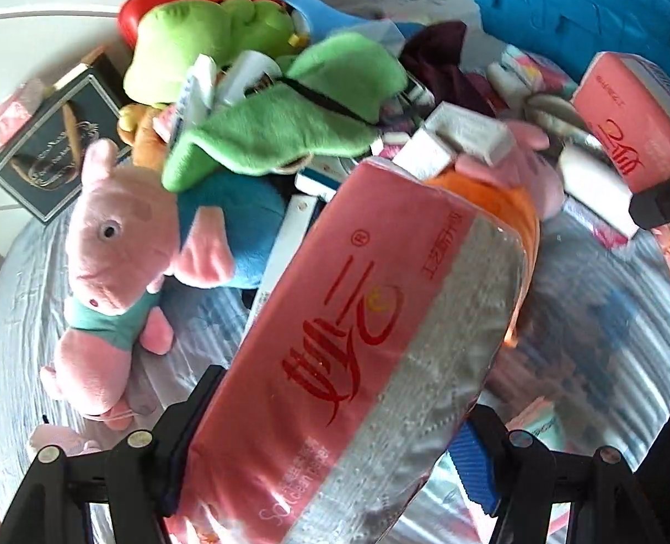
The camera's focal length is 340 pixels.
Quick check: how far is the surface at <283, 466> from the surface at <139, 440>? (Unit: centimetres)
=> Approximately 3.6cm.
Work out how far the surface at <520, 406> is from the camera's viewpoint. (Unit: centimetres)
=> Approximately 20.3cm.
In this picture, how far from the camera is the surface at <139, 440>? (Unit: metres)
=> Approximately 0.065m.
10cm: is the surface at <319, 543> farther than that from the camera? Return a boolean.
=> False
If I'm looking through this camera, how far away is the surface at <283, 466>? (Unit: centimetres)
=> Approximately 6.6cm.
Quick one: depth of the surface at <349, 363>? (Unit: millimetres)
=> Approximately 71mm.
